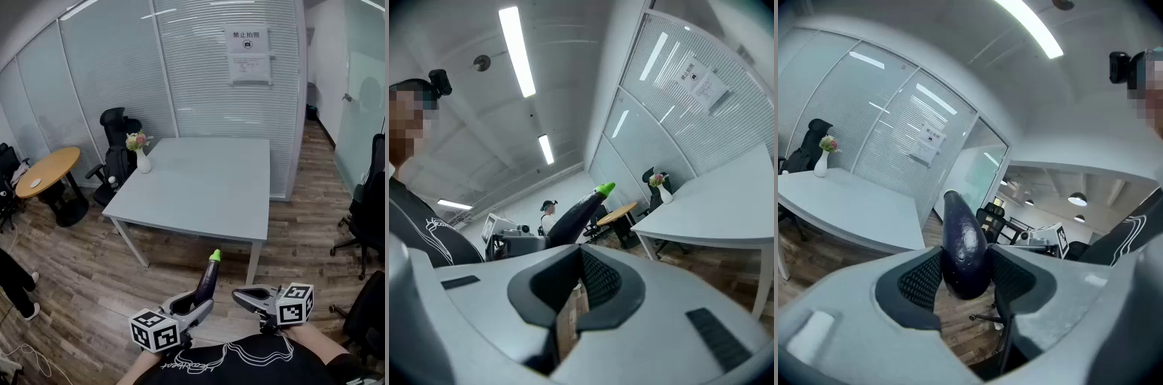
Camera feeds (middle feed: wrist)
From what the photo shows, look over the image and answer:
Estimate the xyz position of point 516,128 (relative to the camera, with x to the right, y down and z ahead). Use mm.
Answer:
(-1830, -1793, 2682)

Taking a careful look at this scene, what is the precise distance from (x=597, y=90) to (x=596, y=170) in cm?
257.7

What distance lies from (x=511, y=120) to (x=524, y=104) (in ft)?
1.758

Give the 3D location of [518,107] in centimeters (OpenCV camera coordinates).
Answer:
(-153.9, -207.0, 216.8)

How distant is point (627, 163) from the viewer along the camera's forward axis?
2.246 meters

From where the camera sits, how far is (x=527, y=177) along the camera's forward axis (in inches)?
188.45

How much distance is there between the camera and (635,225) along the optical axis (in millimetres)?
996

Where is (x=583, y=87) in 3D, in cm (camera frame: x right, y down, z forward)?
(3.6, -239.7, 203.6)

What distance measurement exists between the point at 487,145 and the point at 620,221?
434.6cm

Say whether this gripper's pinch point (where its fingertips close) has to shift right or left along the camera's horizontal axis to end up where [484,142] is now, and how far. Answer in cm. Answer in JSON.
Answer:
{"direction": "left", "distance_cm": 272.2}

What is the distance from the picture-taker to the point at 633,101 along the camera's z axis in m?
1.294

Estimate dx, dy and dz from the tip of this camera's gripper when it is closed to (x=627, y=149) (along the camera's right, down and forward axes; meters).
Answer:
(0.895, -0.868, 1.910)

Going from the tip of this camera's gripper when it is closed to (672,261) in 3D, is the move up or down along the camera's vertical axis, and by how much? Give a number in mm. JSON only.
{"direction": "down", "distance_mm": 891}

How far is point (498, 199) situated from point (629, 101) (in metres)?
5.808

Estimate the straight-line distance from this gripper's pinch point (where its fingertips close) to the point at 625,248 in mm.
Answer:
2638

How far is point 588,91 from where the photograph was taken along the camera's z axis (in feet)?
6.528

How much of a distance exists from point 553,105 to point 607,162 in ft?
7.051

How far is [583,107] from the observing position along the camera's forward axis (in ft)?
8.259

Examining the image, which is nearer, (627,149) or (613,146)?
(627,149)

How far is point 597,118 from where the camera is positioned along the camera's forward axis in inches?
89.93

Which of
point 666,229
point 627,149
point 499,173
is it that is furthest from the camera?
point 499,173

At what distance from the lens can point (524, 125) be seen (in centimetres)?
272.3

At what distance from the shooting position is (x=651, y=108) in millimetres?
1120

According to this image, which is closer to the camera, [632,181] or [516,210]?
[632,181]

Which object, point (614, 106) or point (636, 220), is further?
point (636, 220)

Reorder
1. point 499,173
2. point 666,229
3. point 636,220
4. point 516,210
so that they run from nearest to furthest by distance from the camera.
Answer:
point 666,229
point 636,220
point 499,173
point 516,210

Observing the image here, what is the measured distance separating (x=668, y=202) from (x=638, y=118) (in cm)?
127.0
